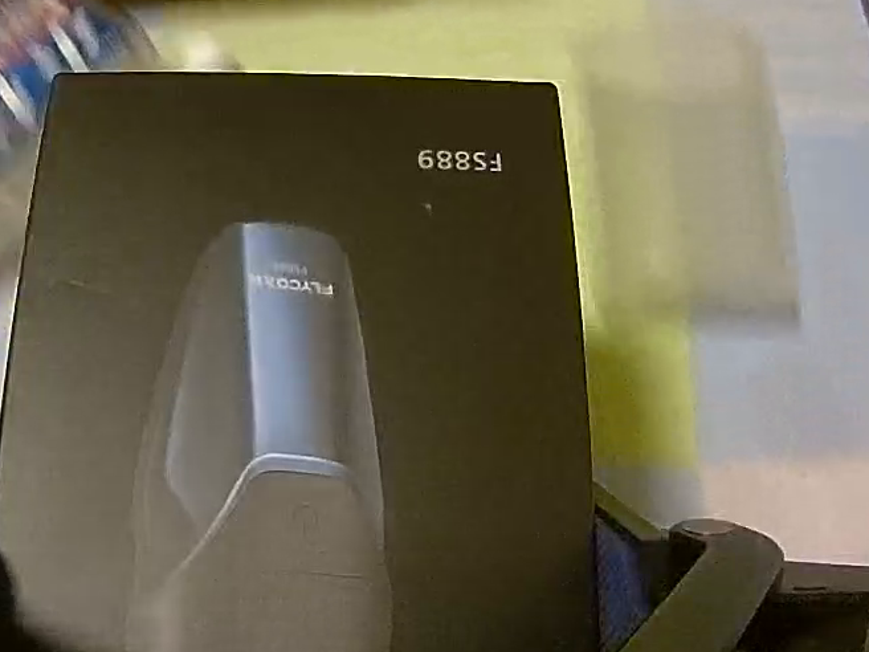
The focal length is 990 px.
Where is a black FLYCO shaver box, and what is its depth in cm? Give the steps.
Location: (293, 449)
Opposite edges: (2, 405), (585, 414)
Apparent size = sqrt((585 - 2)**2 + (414 - 405)**2) = 583 px
Real size ~ 7.1 cm
Distance from the camera = focal length * real size / apparent size = 990 * 7.1 / 583 = 12.1 cm
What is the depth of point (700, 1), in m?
0.277
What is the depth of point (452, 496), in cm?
11.1
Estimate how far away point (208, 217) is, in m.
0.127
